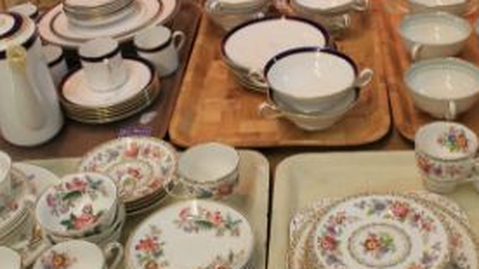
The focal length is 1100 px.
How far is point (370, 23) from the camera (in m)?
1.78
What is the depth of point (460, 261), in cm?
130.2
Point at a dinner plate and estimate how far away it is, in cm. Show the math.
Position in the image: (118, 28)
Edges: (40, 35), (177, 4)
Apparent span = √((177 − 40)² + (35 − 4)²) = 140 px
Actual span ≈ 22.4 cm
Depth = focal length × actual span / apparent span = 1100 × 22.4 / 140 = 176.0 cm
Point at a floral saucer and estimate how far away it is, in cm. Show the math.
Position in the image: (190, 247)
Edges: (125, 259), (252, 233)
Apparent span = √((252 − 125)² + (259 − 233)²) = 130 px
Actual span ≈ 15.6 cm
Depth = focal length × actual span / apparent span = 1100 × 15.6 / 130 = 132.0 cm
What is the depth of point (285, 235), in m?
1.36
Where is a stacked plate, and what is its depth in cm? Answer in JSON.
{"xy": [386, 266], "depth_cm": 128.6}
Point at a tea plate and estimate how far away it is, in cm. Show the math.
Position in the image: (380, 245)
Edges: (309, 243), (448, 247)
Apparent span = √((448 − 309)² + (247 − 243)²) = 139 px
Actual span ≈ 16.5 cm
Depth = focal length × actual span / apparent span = 1100 × 16.5 / 139 = 130.6 cm
